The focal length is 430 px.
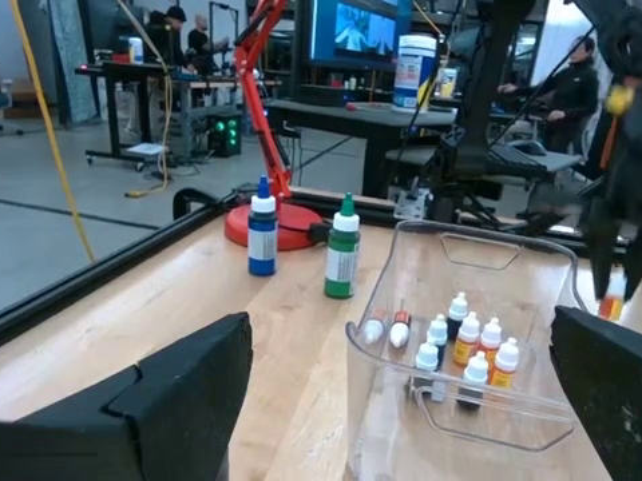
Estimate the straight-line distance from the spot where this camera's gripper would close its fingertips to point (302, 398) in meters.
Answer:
0.25

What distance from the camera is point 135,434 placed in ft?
0.20

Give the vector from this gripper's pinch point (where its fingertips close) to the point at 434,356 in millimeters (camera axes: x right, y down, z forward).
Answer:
(75, 77, 247)

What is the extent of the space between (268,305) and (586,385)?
1.292 feet

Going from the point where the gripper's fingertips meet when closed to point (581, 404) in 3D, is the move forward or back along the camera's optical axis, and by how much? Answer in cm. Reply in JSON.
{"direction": "back", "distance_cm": 2.1}

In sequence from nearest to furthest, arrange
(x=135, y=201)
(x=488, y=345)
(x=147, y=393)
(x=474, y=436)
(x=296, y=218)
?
(x=147, y=393) → (x=474, y=436) → (x=488, y=345) → (x=296, y=218) → (x=135, y=201)

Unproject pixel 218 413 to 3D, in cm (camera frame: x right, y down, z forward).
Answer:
(-2.0, 3.4, 8.7)

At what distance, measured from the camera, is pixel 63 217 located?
8.688 ft

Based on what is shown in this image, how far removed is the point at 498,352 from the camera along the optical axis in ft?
1.22

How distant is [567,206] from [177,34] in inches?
148.88

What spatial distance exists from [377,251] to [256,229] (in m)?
0.19

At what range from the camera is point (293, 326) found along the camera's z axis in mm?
426

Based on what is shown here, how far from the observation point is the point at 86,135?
14.804ft

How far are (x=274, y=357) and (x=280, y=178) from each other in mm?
322

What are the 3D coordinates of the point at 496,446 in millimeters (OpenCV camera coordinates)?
(127, 149, 298)

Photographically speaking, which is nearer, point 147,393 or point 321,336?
point 147,393

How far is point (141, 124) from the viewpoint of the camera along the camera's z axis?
3640 mm

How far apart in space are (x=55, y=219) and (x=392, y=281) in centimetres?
269.3

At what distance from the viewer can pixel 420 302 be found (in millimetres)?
437

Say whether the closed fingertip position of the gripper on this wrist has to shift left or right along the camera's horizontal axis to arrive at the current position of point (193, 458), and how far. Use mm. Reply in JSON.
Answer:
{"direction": "left", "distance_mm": 42}

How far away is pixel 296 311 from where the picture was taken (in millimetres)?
450

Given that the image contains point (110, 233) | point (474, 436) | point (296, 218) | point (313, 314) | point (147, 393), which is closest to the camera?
point (147, 393)

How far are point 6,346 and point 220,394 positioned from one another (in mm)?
376

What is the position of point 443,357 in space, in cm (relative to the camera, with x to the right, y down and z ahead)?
(11.1, 10.6, 38.3)

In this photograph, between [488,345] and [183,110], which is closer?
[488,345]

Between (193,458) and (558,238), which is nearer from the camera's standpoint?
(193,458)

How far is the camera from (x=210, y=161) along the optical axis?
397.1cm
